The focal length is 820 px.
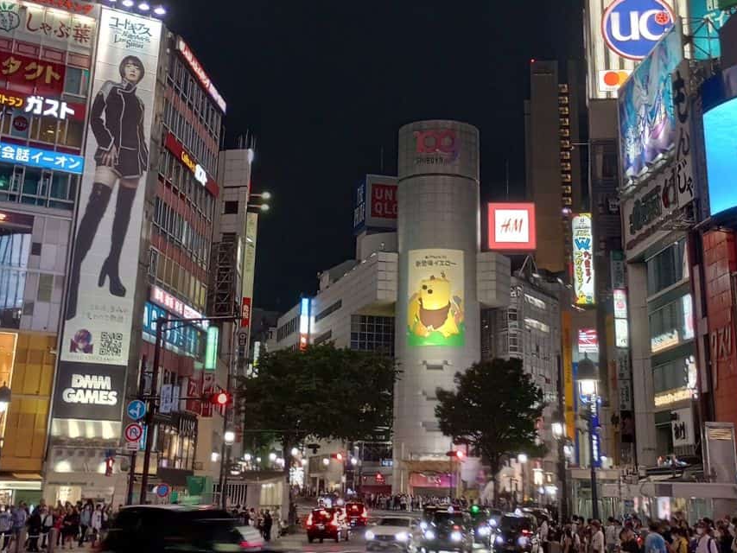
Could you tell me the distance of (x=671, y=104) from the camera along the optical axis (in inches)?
1695

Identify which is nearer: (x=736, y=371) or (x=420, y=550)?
(x=420, y=550)

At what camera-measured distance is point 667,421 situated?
149ft

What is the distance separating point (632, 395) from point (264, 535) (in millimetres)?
23477

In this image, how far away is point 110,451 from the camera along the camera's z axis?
158ft

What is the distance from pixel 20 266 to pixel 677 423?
38776mm

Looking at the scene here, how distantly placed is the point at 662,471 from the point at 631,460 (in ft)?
32.7

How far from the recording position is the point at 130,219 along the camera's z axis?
5245 cm

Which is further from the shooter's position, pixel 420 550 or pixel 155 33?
pixel 155 33

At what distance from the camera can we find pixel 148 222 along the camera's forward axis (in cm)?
5362

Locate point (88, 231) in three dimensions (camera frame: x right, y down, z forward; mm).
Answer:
(-17433, -2825, 51185)

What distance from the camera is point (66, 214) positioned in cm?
5115

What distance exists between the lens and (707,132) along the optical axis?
36.8 m

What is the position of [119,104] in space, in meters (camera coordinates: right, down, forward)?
(-16.15, -11.19, 53.32)

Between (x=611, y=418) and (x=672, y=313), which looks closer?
(x=672, y=313)

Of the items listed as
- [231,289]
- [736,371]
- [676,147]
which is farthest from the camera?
[231,289]

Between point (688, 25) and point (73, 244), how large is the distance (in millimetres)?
38712

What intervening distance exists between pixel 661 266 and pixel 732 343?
11.5 meters

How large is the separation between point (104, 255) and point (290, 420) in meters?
17.1

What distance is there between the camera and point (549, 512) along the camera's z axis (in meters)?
51.1

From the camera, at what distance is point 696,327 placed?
38993mm

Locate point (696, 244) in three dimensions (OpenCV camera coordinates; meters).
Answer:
(16.20, -1.60, 39.92)

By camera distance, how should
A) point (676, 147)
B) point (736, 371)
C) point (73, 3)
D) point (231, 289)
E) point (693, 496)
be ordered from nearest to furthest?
point (693, 496) → point (736, 371) → point (676, 147) → point (73, 3) → point (231, 289)
